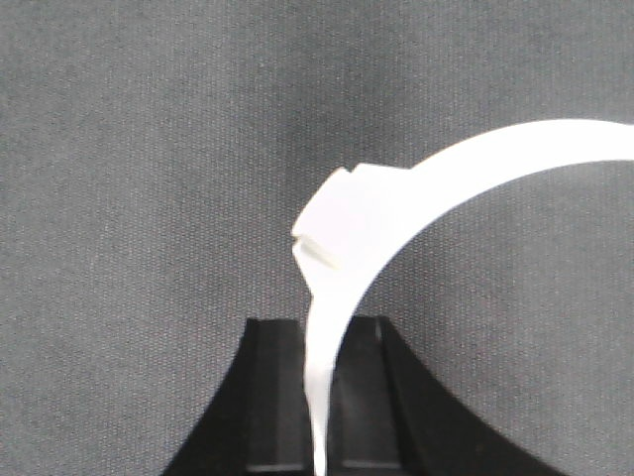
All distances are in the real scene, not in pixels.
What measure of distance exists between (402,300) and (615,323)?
9.4cm

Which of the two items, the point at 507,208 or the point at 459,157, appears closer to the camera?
the point at 459,157

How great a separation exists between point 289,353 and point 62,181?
0.615 feet

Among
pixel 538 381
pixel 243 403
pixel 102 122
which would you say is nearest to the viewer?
pixel 243 403

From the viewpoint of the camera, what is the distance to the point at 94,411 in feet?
0.76

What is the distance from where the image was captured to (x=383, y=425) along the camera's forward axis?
86 millimetres

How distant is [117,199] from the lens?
0.783 feet

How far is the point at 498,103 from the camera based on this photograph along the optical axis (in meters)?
0.23

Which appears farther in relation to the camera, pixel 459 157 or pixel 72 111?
pixel 72 111

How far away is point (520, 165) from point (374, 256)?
0.113ft

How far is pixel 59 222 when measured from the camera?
240 mm

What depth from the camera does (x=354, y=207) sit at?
0.10 meters

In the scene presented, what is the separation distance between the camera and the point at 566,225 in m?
0.22

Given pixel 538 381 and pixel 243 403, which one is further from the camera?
pixel 538 381

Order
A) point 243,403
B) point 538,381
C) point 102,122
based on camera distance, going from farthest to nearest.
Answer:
1. point 102,122
2. point 538,381
3. point 243,403

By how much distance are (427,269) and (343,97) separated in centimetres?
9.0

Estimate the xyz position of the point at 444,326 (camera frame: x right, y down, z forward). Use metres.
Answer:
(0.059, 0.048, 0.226)

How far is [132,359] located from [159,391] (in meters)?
0.02

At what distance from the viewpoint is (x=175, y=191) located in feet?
0.78

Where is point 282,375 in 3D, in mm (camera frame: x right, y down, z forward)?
(-7, 30, 97)

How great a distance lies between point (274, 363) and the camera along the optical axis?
3.95 inches

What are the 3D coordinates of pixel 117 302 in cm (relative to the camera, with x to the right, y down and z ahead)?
(-9.4, 3.9, 23.5)

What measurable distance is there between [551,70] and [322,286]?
18.3cm
